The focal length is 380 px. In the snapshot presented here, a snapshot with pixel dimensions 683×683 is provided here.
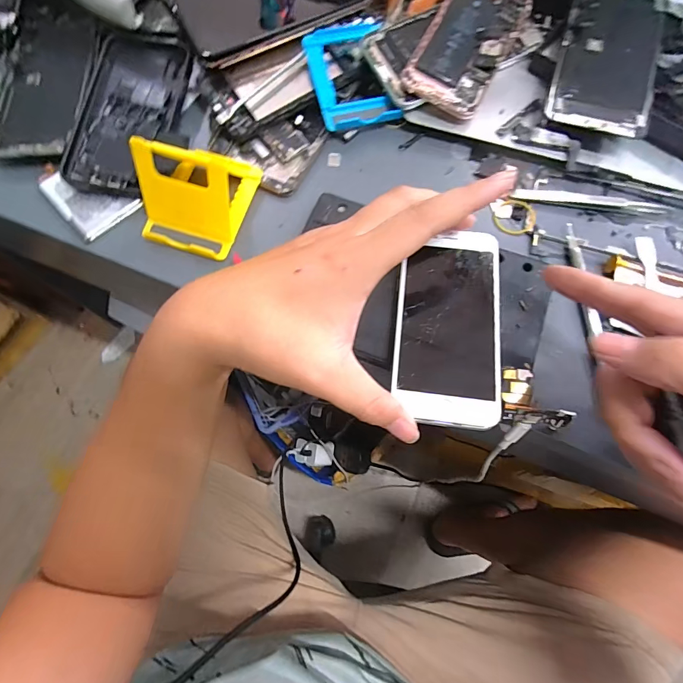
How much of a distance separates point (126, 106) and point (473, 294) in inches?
12.19

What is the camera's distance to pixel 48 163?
308 millimetres

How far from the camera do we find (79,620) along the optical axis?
24.1 cm

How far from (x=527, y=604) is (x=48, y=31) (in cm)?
73.8

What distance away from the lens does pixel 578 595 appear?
15.72 inches

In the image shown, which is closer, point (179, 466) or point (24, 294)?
point (179, 466)

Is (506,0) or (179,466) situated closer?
(179,466)

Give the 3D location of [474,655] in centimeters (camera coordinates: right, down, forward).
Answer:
(13.7, 32.4, 39.4)

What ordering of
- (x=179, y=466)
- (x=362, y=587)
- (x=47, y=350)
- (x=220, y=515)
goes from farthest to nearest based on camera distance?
(x=47, y=350), (x=362, y=587), (x=220, y=515), (x=179, y=466)

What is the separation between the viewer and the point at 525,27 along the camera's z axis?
32.8 centimetres

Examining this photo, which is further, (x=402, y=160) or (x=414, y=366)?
(x=402, y=160)

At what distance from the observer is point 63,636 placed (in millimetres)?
233

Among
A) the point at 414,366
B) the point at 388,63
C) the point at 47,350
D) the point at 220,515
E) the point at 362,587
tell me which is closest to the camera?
the point at 414,366

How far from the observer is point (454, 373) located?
0.235 metres

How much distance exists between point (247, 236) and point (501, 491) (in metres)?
0.850

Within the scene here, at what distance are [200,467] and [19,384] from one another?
102.1 centimetres

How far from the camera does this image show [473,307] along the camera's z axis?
25.0 centimetres

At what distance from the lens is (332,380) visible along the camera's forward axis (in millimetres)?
202

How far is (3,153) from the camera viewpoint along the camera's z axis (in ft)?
0.981

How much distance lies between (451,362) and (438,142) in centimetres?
20.0

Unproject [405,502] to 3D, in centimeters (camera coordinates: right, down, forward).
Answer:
(15.4, 38.3, 91.0)

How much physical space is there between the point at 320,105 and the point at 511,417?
0.923ft

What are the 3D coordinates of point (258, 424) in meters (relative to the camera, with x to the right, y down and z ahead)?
(-0.157, 0.157, 0.725)
